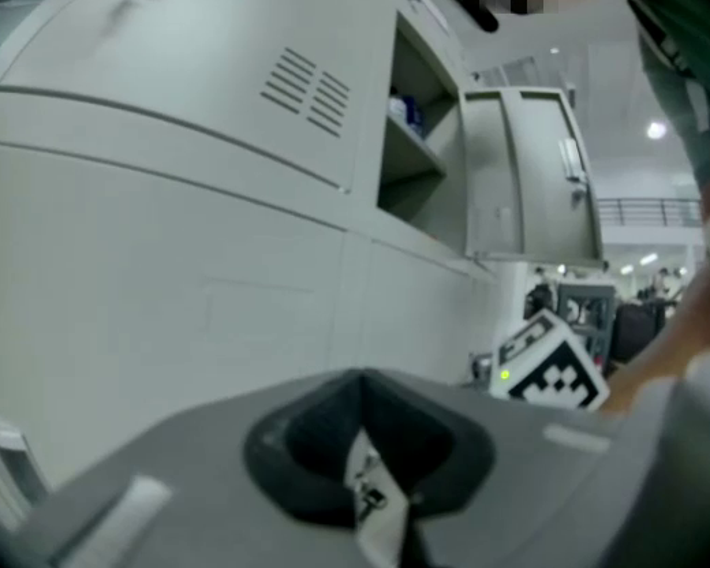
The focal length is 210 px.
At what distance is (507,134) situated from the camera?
0.981 ft

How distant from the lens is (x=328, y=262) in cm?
14.2

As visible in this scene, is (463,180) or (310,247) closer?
(310,247)

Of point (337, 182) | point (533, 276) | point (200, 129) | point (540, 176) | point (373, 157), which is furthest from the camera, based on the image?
point (533, 276)

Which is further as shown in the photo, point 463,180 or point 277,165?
point 463,180

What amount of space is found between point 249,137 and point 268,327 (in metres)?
0.113

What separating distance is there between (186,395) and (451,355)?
1.131 ft

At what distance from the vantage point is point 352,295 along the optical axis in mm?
160

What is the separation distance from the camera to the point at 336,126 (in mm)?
134

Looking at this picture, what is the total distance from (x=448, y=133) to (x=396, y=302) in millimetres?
447

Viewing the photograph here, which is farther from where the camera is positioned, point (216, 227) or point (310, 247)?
point (310, 247)

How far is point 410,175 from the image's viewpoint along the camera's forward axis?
43.5 cm

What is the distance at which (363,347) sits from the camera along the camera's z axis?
0.572ft

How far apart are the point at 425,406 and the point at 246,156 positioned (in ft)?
0.484

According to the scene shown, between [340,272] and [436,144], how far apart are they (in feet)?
1.507

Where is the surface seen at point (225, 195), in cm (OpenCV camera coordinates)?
(-6.9, -4.6, 9.3)

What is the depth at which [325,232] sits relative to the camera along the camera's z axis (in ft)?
0.453

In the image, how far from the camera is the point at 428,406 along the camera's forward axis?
0.065 meters

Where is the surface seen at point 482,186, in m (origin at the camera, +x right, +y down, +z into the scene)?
(0.248, -0.187, 0.333)

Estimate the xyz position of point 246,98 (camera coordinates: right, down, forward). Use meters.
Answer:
(-0.067, -0.111, 0.089)

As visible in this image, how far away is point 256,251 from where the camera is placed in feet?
0.355

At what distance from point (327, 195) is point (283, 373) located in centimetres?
12.3

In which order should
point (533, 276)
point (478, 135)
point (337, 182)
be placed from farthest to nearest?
point (533, 276)
point (478, 135)
point (337, 182)
